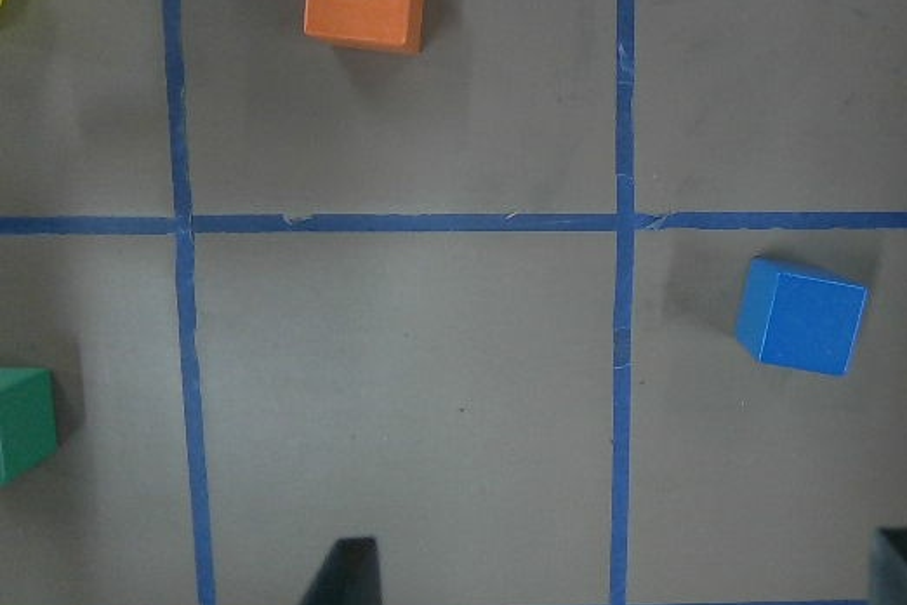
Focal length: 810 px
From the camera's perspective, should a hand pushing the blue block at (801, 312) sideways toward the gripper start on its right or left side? right
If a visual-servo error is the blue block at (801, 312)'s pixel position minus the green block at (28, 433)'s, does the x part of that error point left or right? right
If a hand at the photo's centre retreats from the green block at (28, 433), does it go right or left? right
